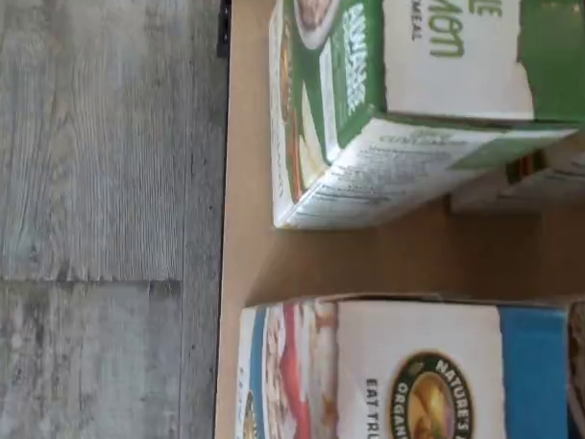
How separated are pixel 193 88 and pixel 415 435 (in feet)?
1.167

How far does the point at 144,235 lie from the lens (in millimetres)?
416

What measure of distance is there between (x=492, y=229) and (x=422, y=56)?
0.768 ft

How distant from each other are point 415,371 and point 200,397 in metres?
0.293

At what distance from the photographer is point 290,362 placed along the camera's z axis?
0.586 ft

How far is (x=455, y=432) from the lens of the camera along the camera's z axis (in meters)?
0.136

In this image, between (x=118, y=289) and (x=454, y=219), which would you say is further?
(x=118, y=289)

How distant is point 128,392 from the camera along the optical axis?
39.5cm

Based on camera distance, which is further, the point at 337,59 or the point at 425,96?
the point at 337,59

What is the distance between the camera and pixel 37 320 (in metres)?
0.397

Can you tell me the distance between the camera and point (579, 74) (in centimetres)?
16.0

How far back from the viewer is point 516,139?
166 millimetres

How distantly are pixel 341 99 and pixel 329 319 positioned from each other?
0.070m

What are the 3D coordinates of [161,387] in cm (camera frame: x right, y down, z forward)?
(-9.0, 11.6, 39.9)

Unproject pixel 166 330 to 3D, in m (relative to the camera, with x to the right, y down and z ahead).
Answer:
(-0.088, 0.078, 0.406)

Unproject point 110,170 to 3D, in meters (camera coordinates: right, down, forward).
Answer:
(-0.131, -0.035, 0.421)

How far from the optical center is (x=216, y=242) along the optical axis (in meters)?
0.421

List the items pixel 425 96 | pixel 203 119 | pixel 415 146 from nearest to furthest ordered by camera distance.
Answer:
pixel 425 96, pixel 415 146, pixel 203 119

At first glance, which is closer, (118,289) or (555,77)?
(555,77)

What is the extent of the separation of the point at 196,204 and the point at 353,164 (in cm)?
24.8

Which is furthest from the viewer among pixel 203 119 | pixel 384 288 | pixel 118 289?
pixel 203 119

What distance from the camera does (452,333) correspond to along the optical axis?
0.141 m

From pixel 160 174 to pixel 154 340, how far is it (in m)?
0.119
